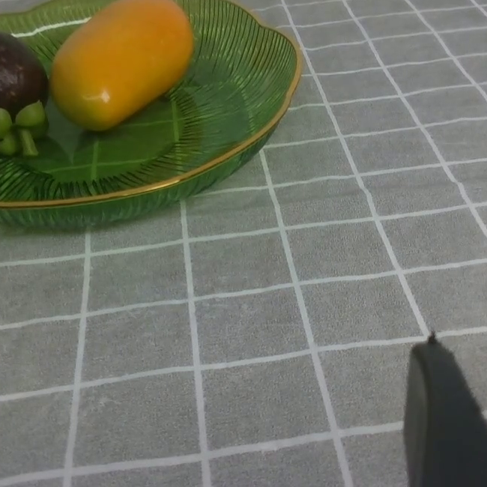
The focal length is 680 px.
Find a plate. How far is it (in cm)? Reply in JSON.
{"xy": [104, 177], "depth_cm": 38.0}
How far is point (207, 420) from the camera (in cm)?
25.7
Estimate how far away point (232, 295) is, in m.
0.306
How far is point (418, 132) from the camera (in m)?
0.398
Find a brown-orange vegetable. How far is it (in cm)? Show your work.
Position in the image: (121, 62)
Opposite edges: (90, 20), (152, 99)
Size in the image = sqrt((152 - 90)**2 + (99 - 20)**2) = 100 px
Actual size ~ 6.0 cm
Depth = focal length * actual size / size in the image = 680 * 6.0 / 100 = 40.8 cm
